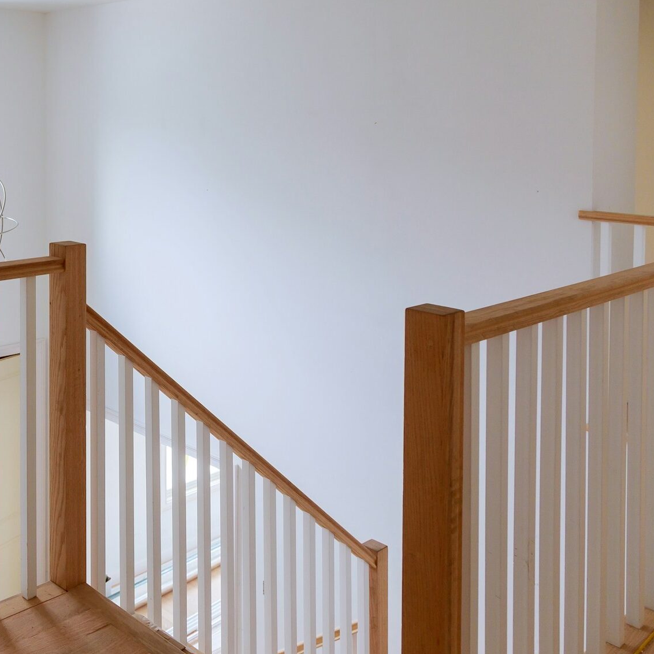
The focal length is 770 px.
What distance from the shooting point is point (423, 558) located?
3.61 ft

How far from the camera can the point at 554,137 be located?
3624 millimetres

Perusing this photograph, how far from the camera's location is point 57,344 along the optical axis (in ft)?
6.71

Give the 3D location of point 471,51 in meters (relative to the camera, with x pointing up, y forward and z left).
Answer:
(1.38, 3.84, -0.72)

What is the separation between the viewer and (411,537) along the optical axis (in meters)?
1.11

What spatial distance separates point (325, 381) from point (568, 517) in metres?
3.38

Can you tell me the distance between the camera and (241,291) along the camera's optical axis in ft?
16.9

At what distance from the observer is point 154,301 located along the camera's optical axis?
5.83 metres

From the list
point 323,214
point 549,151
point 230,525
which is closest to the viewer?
point 230,525

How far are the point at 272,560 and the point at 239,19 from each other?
3.65 metres

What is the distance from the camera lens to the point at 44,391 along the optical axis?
81.9 inches

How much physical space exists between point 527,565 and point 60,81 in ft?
20.4

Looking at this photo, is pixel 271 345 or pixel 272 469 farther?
pixel 271 345

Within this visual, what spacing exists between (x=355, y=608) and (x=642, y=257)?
3.15 meters

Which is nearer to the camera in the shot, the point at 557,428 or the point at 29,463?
the point at 557,428

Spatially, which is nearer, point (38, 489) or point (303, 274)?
point (38, 489)

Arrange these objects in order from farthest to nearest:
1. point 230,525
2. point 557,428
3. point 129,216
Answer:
point 129,216
point 230,525
point 557,428

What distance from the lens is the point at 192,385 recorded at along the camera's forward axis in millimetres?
5617

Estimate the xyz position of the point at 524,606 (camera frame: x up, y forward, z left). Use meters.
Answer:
(-0.48, 1.30, -0.33)

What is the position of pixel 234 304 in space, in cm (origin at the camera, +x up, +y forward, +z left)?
(16, 522, 63)

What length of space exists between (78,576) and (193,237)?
3.60 m

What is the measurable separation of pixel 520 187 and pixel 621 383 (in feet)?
7.92

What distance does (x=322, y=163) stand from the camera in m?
4.60
